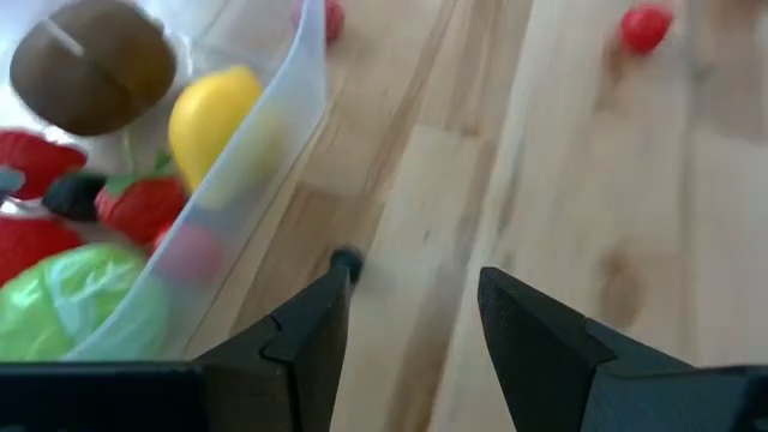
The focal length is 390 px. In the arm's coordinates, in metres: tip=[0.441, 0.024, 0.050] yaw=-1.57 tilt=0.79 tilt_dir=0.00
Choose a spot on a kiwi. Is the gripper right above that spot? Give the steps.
Kiwi: pixel (94, 60)
Going straight down, the gripper lands at: (411, 324)
Error right in the picture ≈ -0.131 m
Error up in the picture ≈ 0.096 m
Picture right, in the arm's axes = (cos(yaw), sin(yaw)) = (cos(-1.57), sin(-1.57)) = (0.001, -1.000)
Picture up, in the arm's axes = (-sin(yaw), cos(yaw)) = (1.000, 0.001)
Move = error right · picture right + error up · picture up = -0.131 · (0.001, -1.000) + 0.096 · (1.000, 0.001) = (0.096, 0.131) m
Target = tip + move = (0.441, 0.024) + (0.096, 0.131) = (0.537, 0.155) m
Distance to move = √(0.096² + 0.131²) = 0.162 m
Lined up (within 0.02 m)? 0.162 ≥ 0.02, so no
